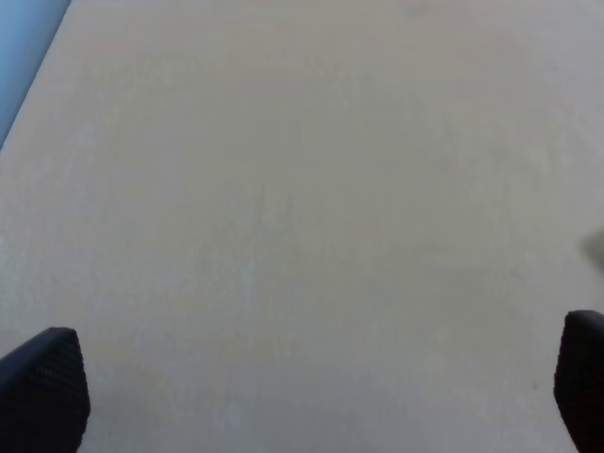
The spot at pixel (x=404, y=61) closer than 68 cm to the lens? yes
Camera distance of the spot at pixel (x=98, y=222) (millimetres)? about 425 mm
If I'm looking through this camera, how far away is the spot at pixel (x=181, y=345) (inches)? about 14.7 in
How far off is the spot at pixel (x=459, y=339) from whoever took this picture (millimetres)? about 373 mm
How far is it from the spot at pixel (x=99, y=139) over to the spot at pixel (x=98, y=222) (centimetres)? about 8.1 cm
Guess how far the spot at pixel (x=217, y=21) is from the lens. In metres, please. about 0.545 m
